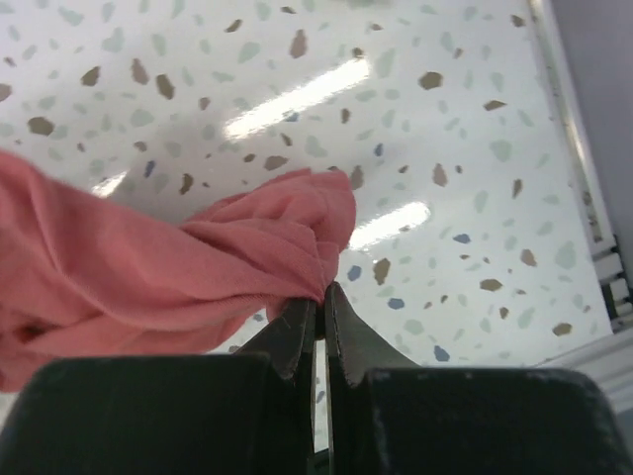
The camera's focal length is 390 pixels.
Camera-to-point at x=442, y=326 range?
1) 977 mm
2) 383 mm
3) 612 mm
2
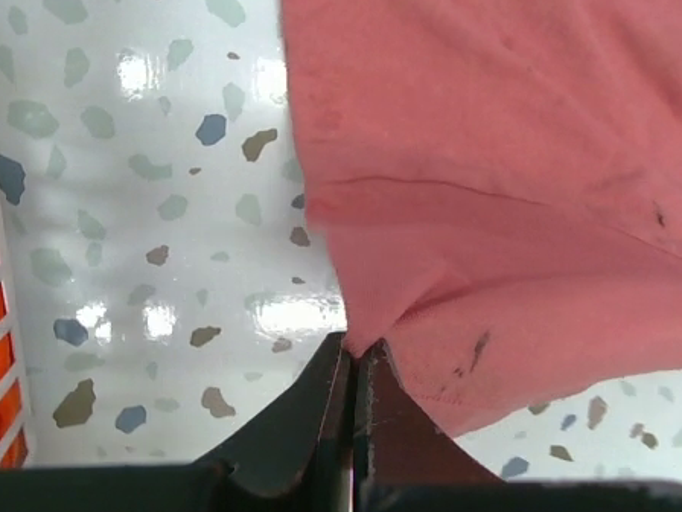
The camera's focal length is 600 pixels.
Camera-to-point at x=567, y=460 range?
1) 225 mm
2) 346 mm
2
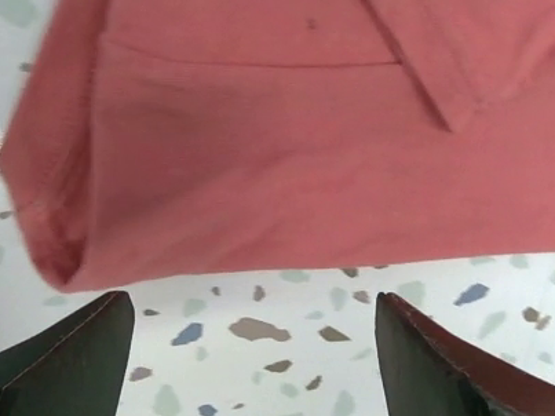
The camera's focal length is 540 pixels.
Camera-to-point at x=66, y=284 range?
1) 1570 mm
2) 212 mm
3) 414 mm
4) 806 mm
2
